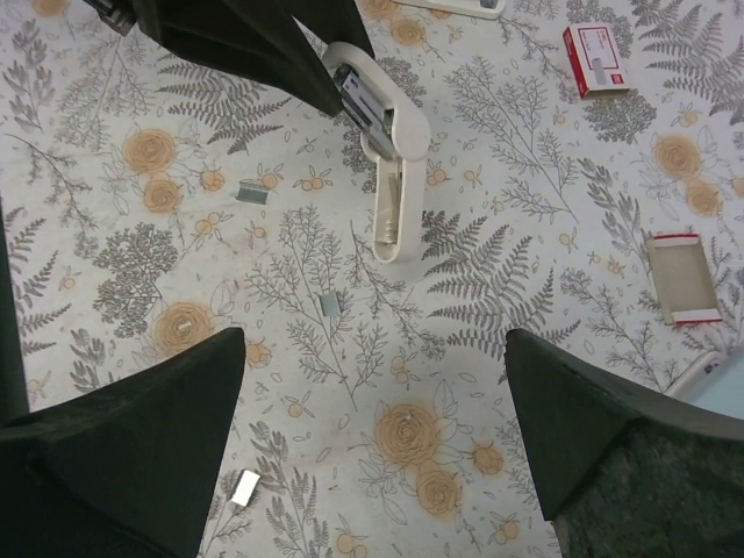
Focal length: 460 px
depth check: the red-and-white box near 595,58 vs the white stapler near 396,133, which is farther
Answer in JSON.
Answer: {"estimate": "red-and-white box"}
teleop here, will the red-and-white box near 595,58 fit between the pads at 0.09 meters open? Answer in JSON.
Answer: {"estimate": true}
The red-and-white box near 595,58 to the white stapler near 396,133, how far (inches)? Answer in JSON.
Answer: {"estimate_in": 10.4}
